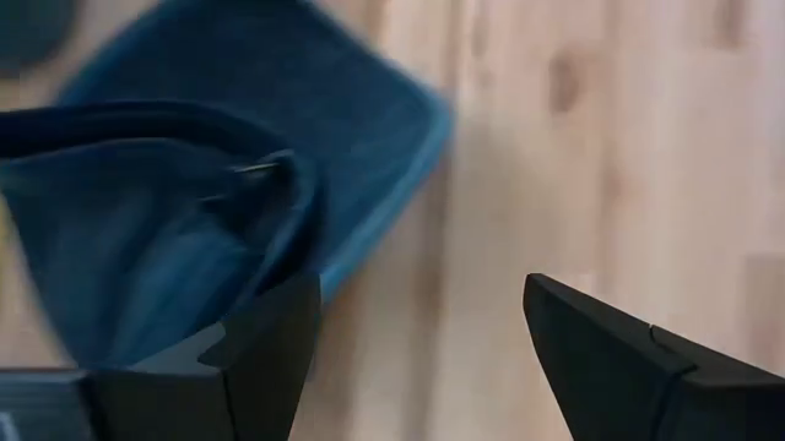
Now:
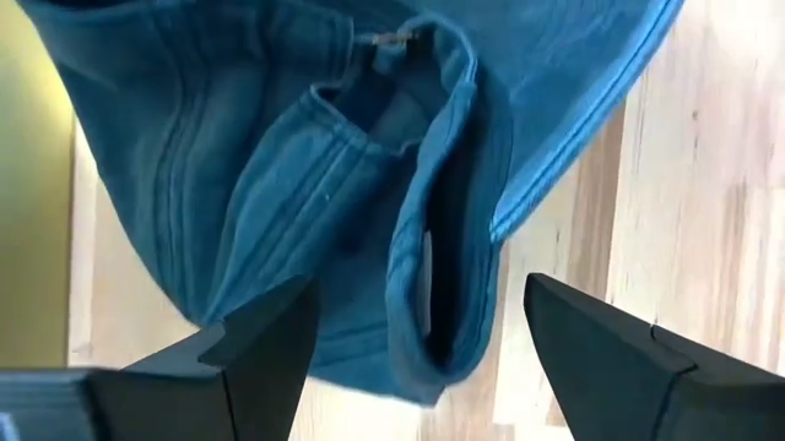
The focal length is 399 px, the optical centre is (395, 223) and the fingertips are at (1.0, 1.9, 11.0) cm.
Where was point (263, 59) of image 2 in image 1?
[156, 182]
